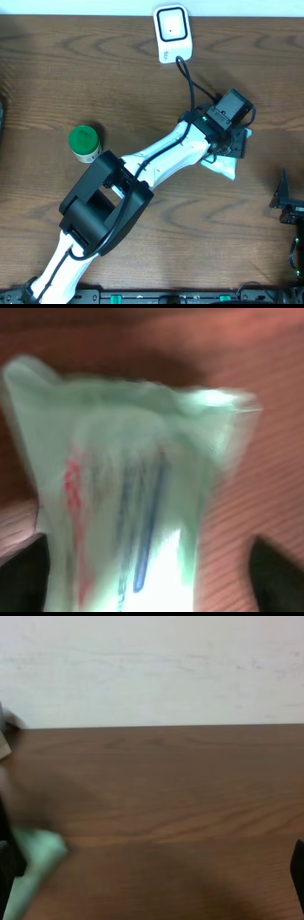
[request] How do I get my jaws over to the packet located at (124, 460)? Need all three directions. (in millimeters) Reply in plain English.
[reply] In gripper coordinates, the offset from the fingertips to the packet located at (124, 460) is 7 mm to the left, 14 mm up and 31 mm forward.
